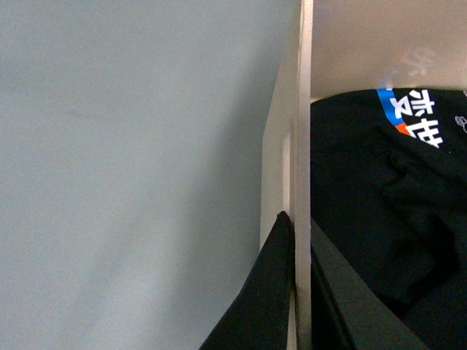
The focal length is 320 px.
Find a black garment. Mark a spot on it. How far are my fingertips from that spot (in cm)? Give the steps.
Where the fingertips would meet: at (291, 220), depth ≈ 10.2 cm
Black garment: at (418, 210), depth ≈ 27.2 cm
Ahead = object depth - fingertip depth = 27.2 - 10.2 = 17.0 cm
Right of the fingertips ≈ 12.4 cm
Down from the fingertips ≈ 2.2 cm
Total distance = √(ahead² + right² + down²) = √(17.0² + 12.4² + 2.2²) = 21.2 cm
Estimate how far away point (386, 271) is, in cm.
25.9
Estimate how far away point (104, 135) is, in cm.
37.7
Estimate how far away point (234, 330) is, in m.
0.058
